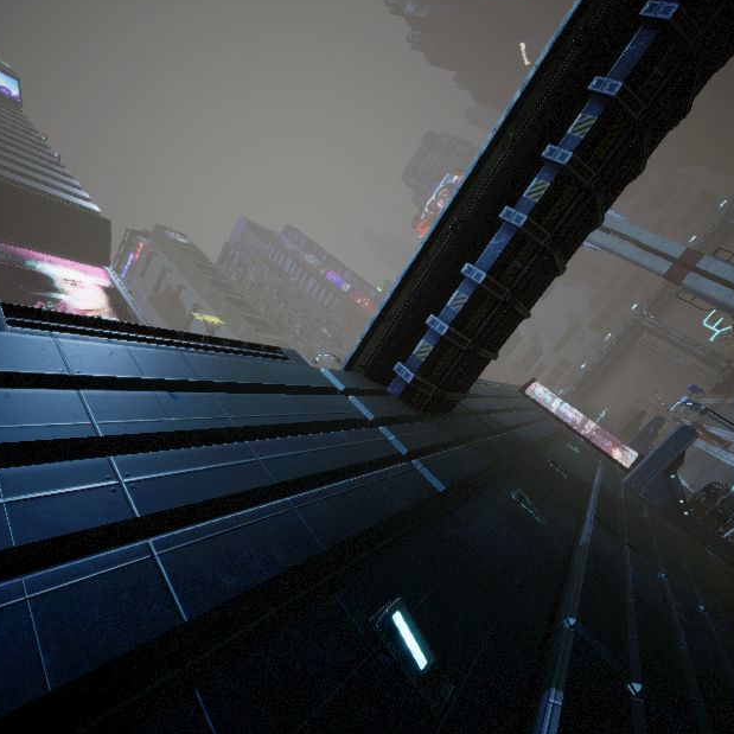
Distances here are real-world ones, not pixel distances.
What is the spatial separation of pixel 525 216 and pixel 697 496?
18.8 m

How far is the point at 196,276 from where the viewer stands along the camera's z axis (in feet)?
208

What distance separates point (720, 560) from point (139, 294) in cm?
7858

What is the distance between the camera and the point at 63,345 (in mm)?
4229

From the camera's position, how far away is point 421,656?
142 inches

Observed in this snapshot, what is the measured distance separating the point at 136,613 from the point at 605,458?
23.8 metres

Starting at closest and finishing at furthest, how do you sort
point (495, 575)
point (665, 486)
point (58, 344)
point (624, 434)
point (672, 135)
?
point (58, 344) → point (495, 575) → point (665, 486) → point (624, 434) → point (672, 135)

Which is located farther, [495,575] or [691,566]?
[691,566]

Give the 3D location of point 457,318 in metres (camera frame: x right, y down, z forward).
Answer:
(2.02, -1.10, 8.54)

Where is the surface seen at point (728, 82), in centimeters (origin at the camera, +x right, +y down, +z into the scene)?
(5492, -4326, 5790)

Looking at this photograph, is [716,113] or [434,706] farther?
[716,113]

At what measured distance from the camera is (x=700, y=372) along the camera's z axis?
51661 mm

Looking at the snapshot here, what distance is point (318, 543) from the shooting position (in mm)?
3903

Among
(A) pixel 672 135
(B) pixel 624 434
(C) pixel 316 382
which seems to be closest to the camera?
(C) pixel 316 382

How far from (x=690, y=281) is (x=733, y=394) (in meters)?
23.0

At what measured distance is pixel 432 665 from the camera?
11.8 ft

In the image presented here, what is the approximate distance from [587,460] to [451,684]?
1784 centimetres

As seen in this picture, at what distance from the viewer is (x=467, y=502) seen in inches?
283

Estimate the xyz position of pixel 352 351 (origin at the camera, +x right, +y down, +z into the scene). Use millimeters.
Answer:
(-342, -368, 9004)

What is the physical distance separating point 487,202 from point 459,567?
6.91 metres

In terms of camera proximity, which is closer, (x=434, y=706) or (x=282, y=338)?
(x=434, y=706)

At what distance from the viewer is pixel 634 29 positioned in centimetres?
717

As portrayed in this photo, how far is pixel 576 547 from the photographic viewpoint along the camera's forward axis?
8646mm
